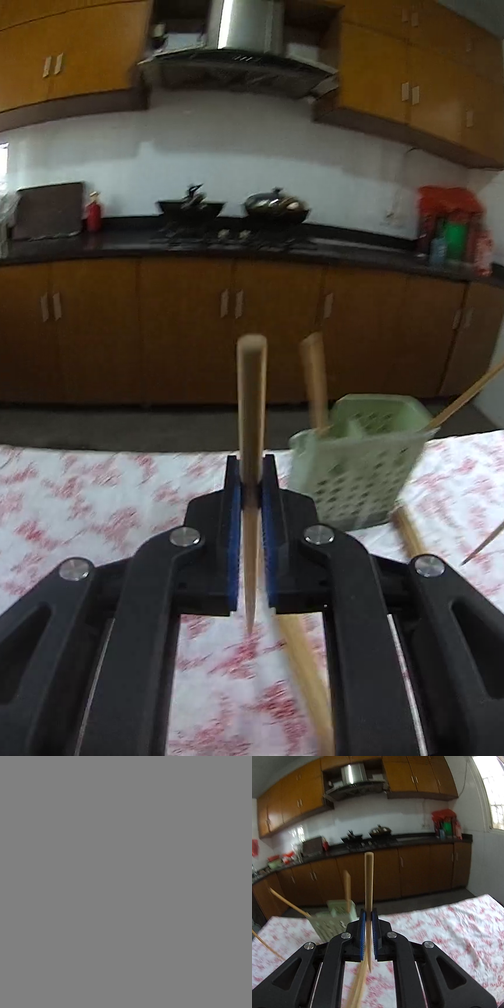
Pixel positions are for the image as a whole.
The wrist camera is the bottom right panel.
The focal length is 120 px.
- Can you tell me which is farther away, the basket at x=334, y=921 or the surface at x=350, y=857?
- the surface at x=350, y=857
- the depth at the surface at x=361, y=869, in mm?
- 1391 mm
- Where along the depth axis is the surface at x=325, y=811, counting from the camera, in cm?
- 150.3 cm
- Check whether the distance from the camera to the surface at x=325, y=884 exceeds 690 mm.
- yes
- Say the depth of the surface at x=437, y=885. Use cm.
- 148.6 cm
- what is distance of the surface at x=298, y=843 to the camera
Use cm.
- 171.3 cm
